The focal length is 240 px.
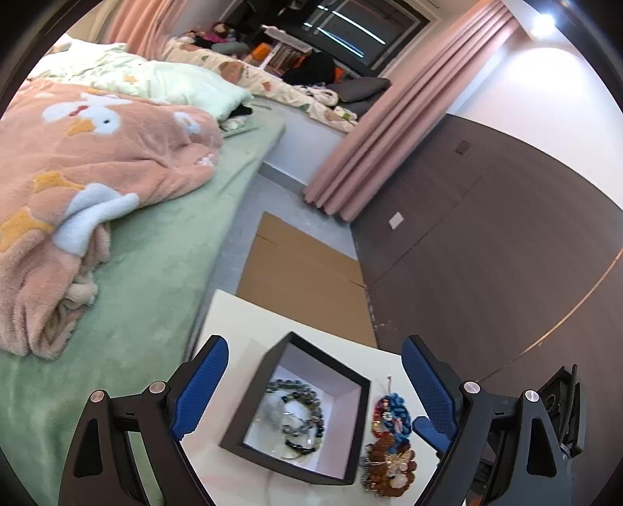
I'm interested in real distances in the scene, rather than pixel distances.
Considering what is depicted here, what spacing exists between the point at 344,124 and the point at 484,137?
34.09 inches

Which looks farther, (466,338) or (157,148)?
(466,338)

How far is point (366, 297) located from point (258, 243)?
2.116ft

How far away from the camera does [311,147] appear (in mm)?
1443

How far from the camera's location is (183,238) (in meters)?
0.284

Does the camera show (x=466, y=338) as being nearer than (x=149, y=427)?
No

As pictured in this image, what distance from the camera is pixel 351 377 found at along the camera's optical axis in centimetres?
22.7

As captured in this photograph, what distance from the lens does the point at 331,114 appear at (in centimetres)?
129.4

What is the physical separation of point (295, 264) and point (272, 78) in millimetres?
1169

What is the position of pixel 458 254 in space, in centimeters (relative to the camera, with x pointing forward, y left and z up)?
(86.1, -59.9, 6.9)

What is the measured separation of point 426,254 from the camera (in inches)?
40.36

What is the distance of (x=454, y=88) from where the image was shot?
0.983 meters

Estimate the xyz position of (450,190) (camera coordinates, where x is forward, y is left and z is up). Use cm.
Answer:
(101.5, -69.0, 40.5)

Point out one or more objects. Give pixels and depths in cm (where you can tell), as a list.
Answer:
- brown bead bracelet (389,463)
- black open box (352,428): 19.0 cm
- white table (241,323): 25.3 cm
- green bed (156,280): 22.0 cm
- blue knotted bracelet (393,413)

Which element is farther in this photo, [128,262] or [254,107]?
[254,107]

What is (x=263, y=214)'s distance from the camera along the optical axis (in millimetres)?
1257

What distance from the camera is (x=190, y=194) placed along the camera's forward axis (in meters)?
0.344

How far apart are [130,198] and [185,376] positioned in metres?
0.240
